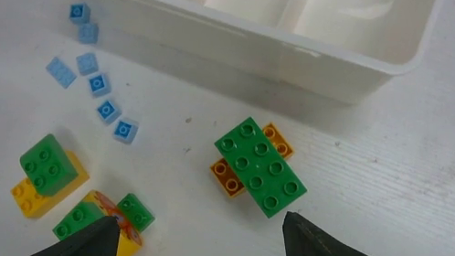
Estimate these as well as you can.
Query: Seen in this image, does the light blue brick at [100, 86] lie right or left of the gripper?
Result: left
Query: Is the claw right of the light blue lego at [126, 129]? (yes/no)
Result: Yes.
Query: Would moving the gripper ahead by 20 in leave its fingertips short of the light blue brick at [100, 86]? (yes/no)
Result: No.
Query: which way does the light blue brick at [100, 86] move in the image to get to the light blue lego at [126, 129], up or down?
Result: down
